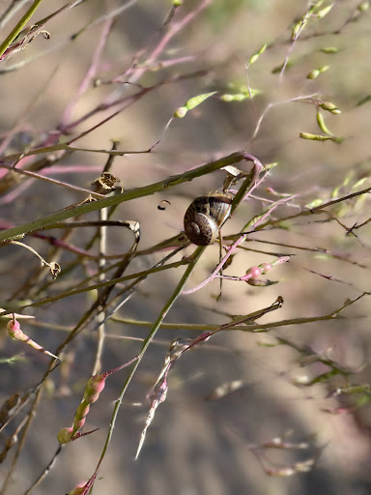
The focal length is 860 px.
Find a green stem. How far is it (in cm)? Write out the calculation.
Pixel: (149, 340)
Endpoints: (99, 464), (201, 246)
Size in pixels = sqrt((201 - 99)^2 + (464 - 246)^2) = 241 px
Physical size: about 9.5 cm
Distance from the camera = focal length * physical size / size in pixels = 860 * 9.5 / 241 = 33.9 cm
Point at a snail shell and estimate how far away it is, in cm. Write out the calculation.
Pixel: (207, 217)
Endpoints: (190, 241), (224, 191)
Size in pixels = sqrt((224 - 190)^2 + (241 - 191)^2) = 60 px
Physical size: about 2.4 cm
Distance from the camera = focal length * physical size / size in pixels = 860 * 2.4 / 60 = 34.4 cm
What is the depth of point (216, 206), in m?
0.341
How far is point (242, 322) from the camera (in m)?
0.362
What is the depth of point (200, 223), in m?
0.334
